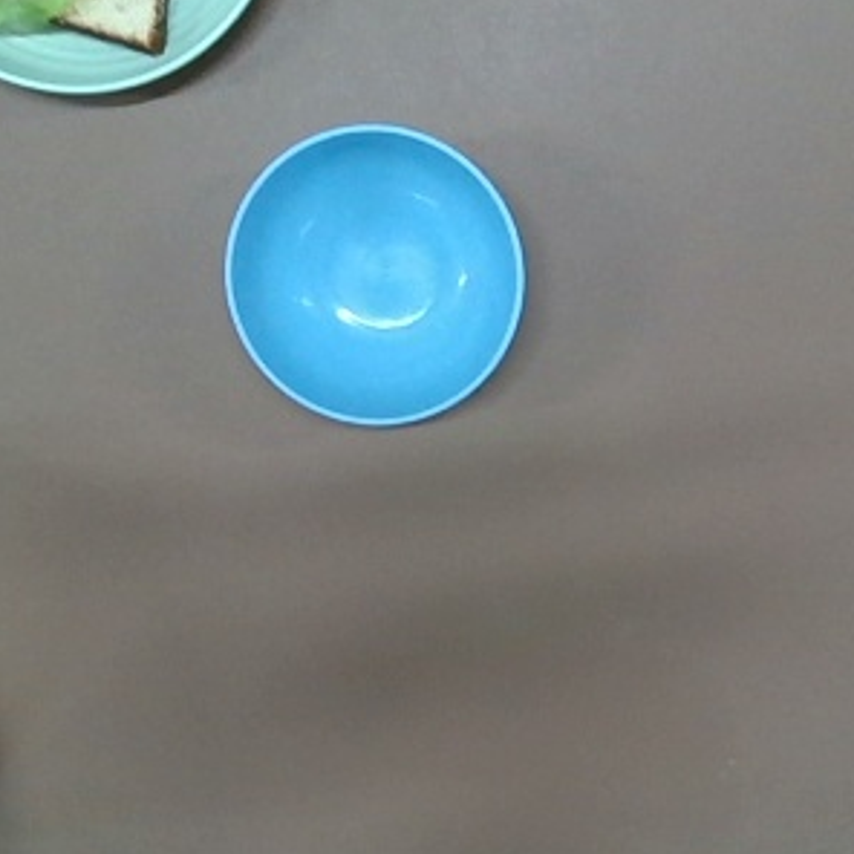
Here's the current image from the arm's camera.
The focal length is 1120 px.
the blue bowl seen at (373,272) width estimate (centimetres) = 13.7
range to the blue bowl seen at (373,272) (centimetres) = 54.9
